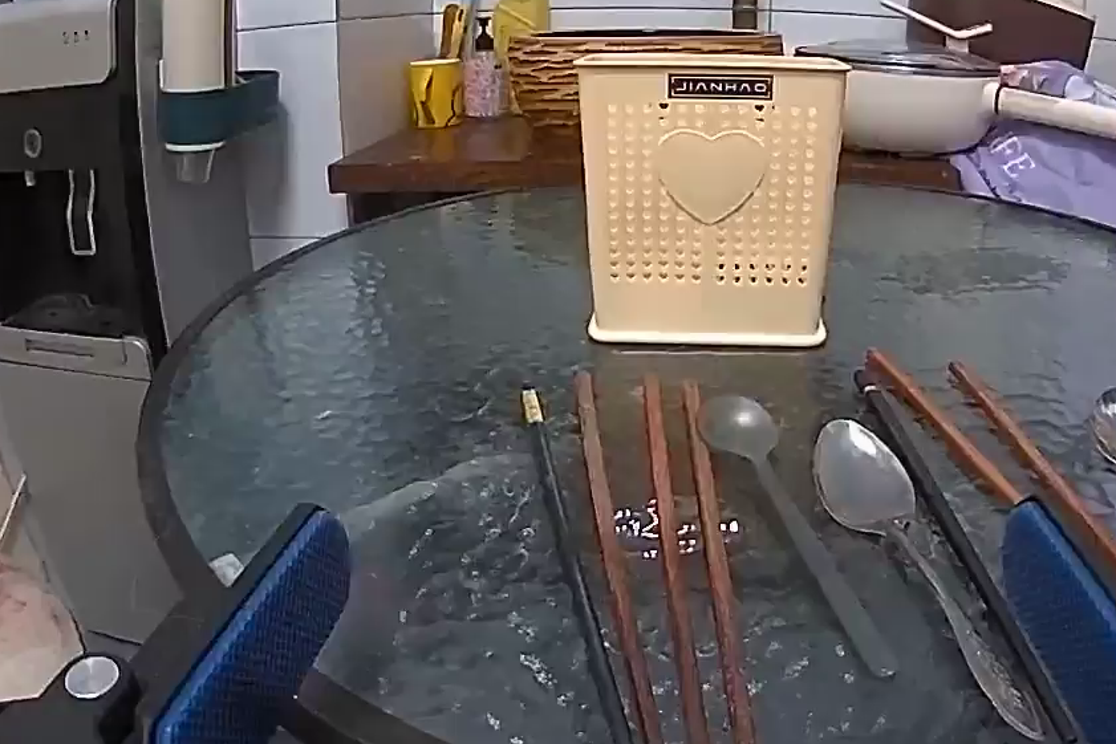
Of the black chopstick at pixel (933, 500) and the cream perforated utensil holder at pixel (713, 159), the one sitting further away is the cream perforated utensil holder.
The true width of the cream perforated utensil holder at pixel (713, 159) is 0.130 m.
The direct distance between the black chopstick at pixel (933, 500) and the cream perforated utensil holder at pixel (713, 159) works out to 0.206 m.
